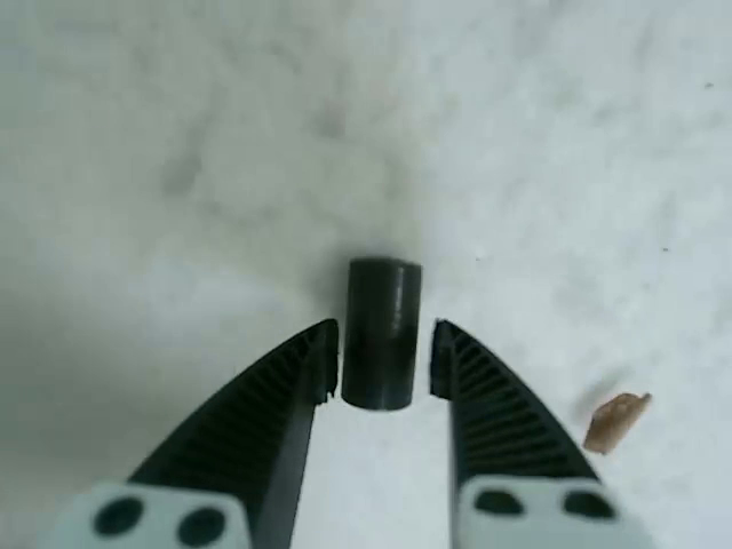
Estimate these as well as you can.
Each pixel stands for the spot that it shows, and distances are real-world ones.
the point at (189, 217)–the point at (240, 499) distance	8.0 cm
depth to the point at (240, 499)	8.0 cm
depth at the point at (189, 217)	13.6 cm
sensor-to-point at (390, 195) distance	13.5 cm
viewer distance to the point at (480, 197)	13.6 cm
sensor-to-point at (307, 373) distance	11.4 cm
